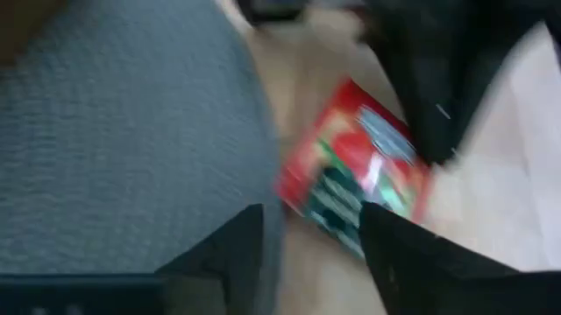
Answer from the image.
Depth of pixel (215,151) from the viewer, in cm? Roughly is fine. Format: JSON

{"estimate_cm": 12}

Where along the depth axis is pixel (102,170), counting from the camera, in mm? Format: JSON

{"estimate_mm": 104}

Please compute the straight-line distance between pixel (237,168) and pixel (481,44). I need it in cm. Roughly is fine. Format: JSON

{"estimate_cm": 11}

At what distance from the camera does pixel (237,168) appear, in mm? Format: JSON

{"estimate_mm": 116}

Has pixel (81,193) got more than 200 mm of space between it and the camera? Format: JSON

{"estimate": false}

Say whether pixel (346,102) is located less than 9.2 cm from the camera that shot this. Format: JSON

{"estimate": false}

